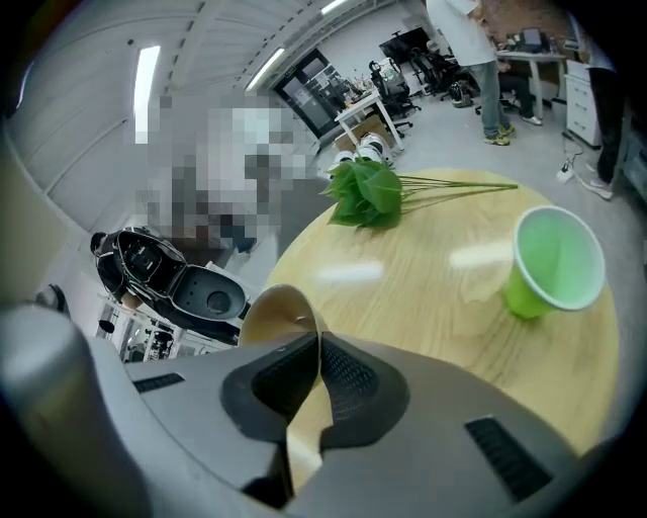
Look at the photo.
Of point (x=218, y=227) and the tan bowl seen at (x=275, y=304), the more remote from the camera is point (x=218, y=227).
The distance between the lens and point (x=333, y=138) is 429.4 cm.
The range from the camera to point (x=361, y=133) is 166.3 cm.
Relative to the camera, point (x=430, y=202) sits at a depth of 20.3 cm.
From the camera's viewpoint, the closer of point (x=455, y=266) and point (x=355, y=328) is point (x=455, y=266).
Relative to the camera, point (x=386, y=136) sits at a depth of 164.7 cm.
